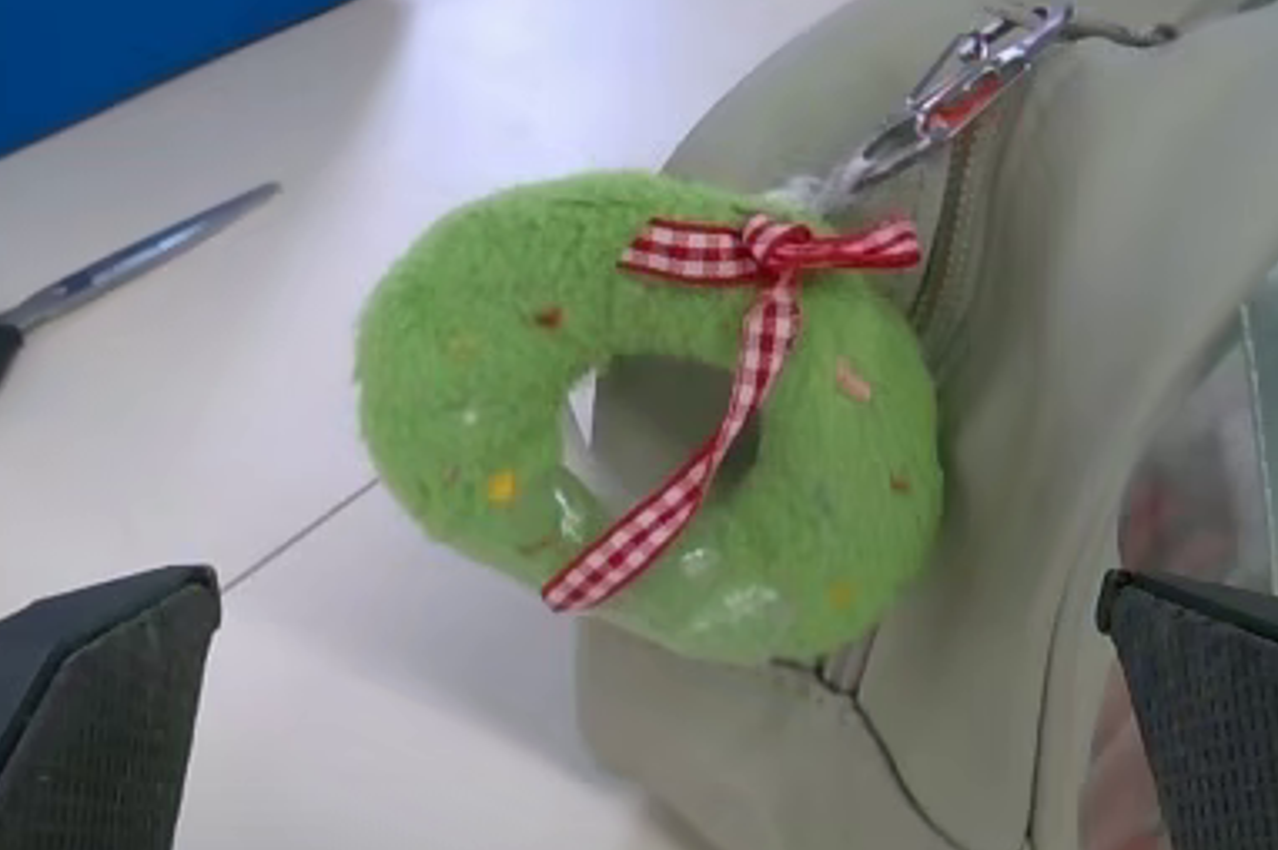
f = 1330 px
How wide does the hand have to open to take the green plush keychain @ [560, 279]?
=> About 72 mm.
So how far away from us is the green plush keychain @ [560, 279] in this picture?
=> About 157 mm.
